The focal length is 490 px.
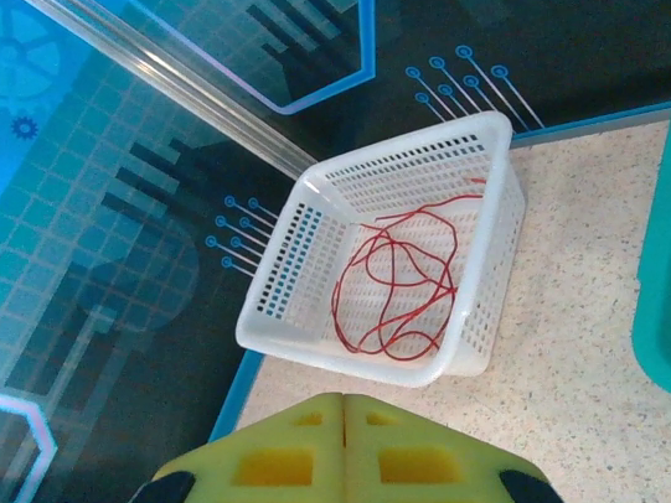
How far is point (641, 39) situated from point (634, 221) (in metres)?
0.156

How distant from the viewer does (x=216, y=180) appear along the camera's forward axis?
78.1cm

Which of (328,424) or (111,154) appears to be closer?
(328,424)

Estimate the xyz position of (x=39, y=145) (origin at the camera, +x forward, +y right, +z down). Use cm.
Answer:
(63.6, -39.3, -14.1)

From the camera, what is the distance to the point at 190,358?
2.484ft

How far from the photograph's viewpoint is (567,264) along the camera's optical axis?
0.438 metres

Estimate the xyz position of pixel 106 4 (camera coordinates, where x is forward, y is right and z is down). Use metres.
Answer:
(0.643, -0.310, -0.335)

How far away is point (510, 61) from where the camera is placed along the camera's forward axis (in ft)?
1.580

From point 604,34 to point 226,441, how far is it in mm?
475

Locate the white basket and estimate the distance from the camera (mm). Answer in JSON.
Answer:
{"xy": [349, 366], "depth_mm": 433}

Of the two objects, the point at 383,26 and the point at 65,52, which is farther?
the point at 65,52

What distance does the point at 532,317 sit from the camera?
0.441m

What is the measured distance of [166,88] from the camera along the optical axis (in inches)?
28.48

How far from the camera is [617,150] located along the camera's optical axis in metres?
0.452

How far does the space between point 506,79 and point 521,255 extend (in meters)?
0.188

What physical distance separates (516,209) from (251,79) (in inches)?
16.68

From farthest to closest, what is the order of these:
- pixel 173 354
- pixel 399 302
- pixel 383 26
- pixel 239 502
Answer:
pixel 173 354, pixel 399 302, pixel 383 26, pixel 239 502

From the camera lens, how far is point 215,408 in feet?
2.557
